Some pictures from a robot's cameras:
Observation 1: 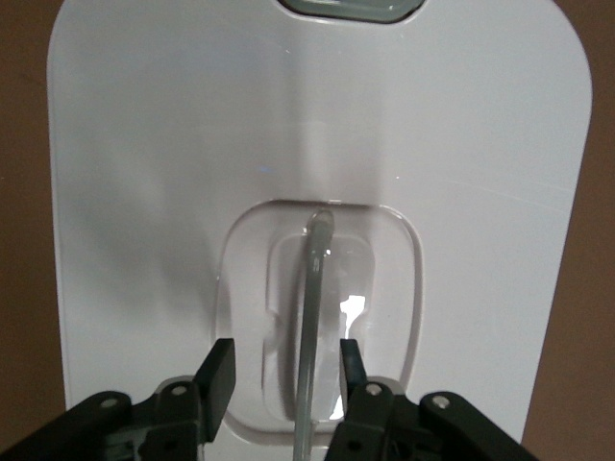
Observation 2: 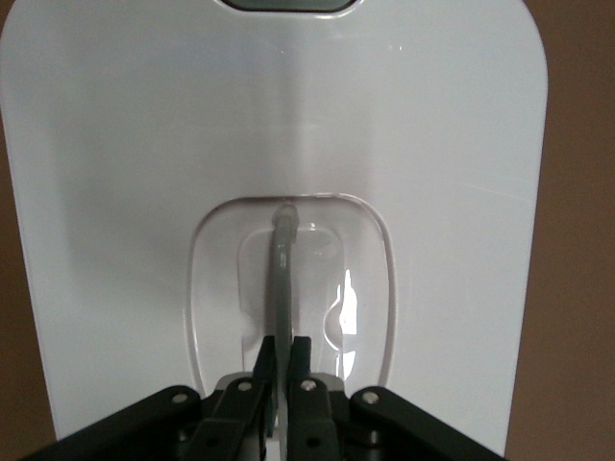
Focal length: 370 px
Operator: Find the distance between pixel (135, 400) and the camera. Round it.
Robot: approximately 8 inches
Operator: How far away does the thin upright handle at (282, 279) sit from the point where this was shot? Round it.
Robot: approximately 7 inches
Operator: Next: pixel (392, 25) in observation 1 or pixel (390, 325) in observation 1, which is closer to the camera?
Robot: pixel (392, 25) in observation 1
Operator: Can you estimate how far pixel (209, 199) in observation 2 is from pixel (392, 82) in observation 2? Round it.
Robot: approximately 4 inches
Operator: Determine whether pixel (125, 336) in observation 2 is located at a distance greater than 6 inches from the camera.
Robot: yes
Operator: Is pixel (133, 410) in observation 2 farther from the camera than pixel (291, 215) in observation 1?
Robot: no
